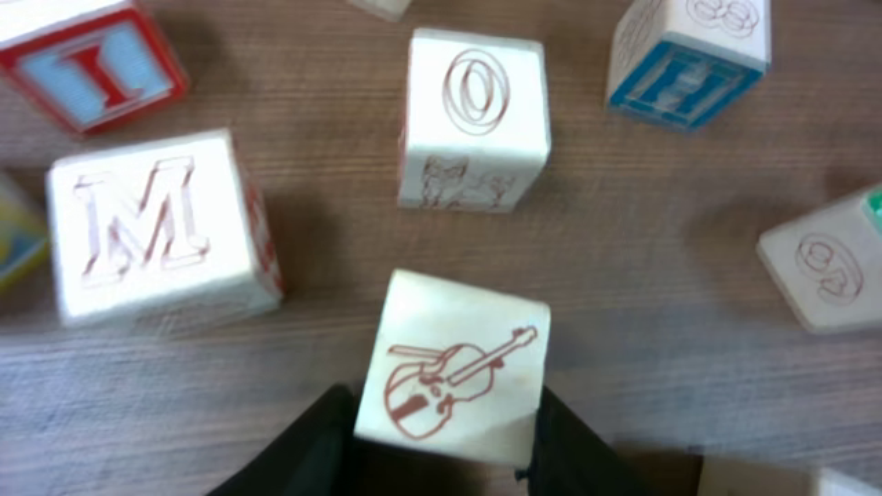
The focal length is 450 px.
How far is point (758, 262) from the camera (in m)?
0.130
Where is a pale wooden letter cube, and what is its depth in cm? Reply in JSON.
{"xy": [476, 138], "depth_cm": 9.4}
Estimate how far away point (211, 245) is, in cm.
7.9
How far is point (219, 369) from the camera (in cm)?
9.9
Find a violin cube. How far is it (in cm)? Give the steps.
Pixel: (451, 394)
Endpoints: (373, 352), (540, 389)
Apparent size = √((540 − 373)² + (389 − 352)²) = 171 px
True size ≈ 3.2 cm
Depth = focal length × true size ÷ apparent size = 450 × 3.2 ÷ 171 = 8.4 cm
